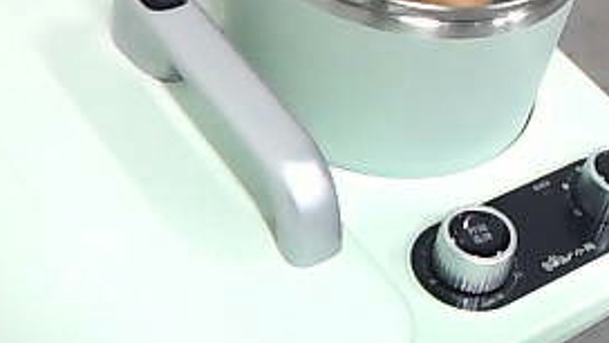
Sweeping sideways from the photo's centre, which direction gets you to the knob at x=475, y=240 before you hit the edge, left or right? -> right
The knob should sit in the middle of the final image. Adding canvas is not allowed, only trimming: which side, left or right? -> left
